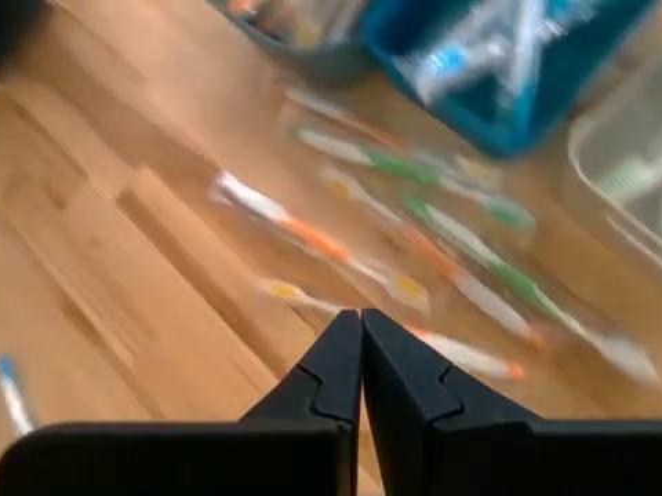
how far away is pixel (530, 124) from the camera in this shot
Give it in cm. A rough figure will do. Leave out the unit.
24
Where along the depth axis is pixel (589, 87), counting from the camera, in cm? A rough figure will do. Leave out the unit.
28
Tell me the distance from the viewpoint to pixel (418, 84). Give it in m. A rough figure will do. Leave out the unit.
0.24
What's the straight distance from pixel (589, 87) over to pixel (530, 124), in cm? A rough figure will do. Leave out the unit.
8
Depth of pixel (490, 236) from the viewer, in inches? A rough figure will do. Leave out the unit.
11
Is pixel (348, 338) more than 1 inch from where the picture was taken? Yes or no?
Yes
